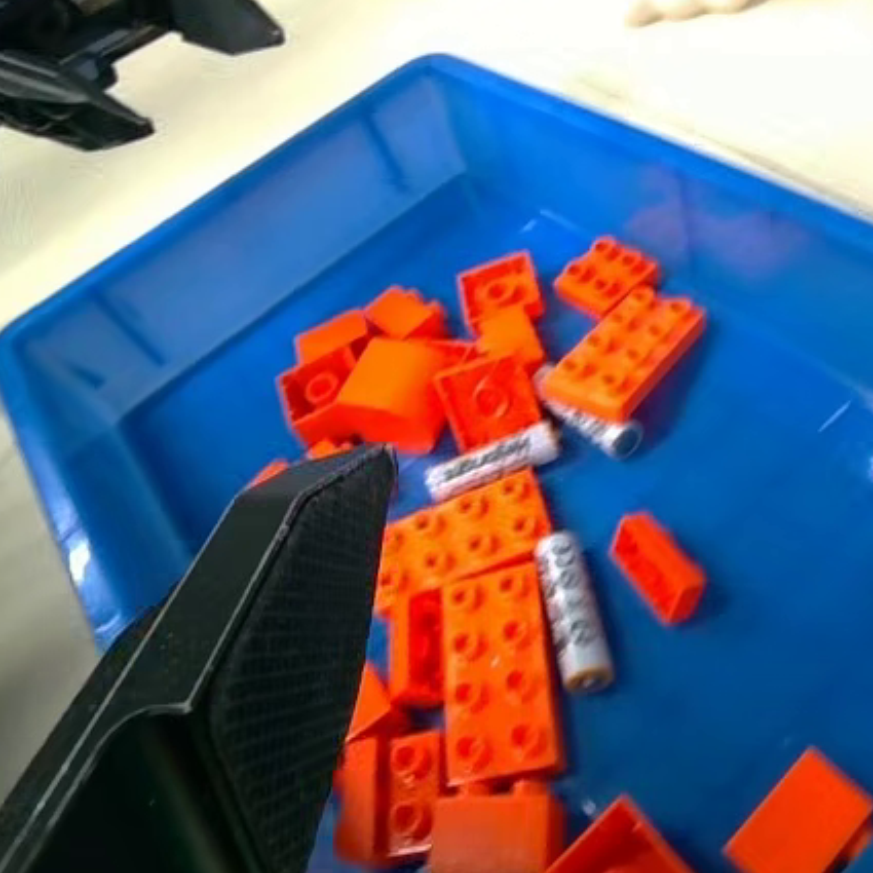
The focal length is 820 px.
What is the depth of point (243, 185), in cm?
34.5
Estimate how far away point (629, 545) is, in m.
0.241
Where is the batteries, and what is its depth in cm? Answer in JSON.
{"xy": [572, 611], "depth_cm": 22.7}
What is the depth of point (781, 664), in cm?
21.2
